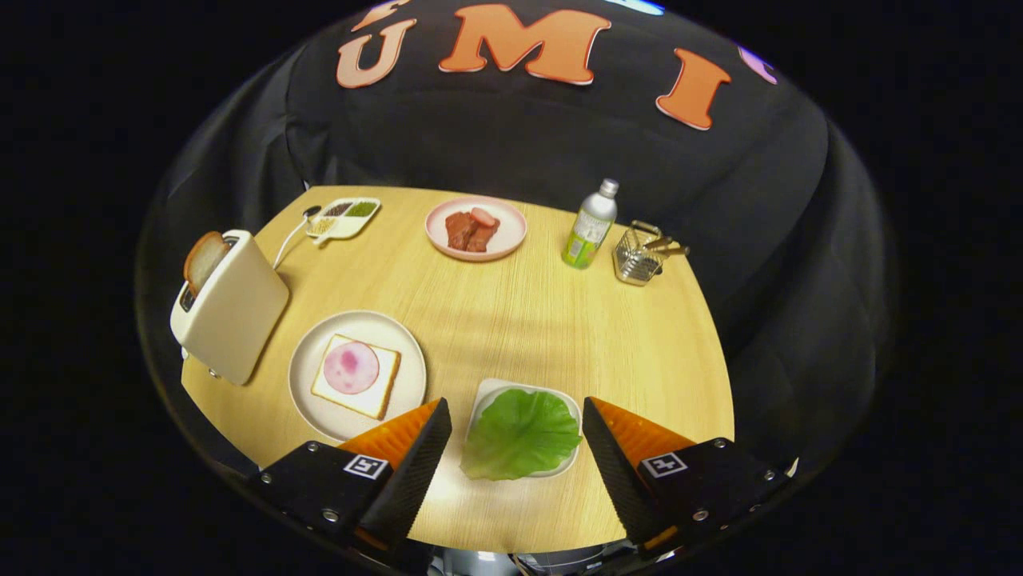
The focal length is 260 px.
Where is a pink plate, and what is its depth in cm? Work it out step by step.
Pixel: (506, 241)
Edge pixels: (426, 228), (526, 228)
Span in pixels = 526 - 426 = 100 px
Real span: about 20.6 cm
Depth = focal length * real span / span in pixels = 260 * 20.6 / 100 = 53.6 cm
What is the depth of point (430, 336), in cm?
35.4
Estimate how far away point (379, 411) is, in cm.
25.4
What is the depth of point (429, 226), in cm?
48.6
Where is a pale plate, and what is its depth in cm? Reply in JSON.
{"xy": [364, 325], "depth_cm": 33.0}
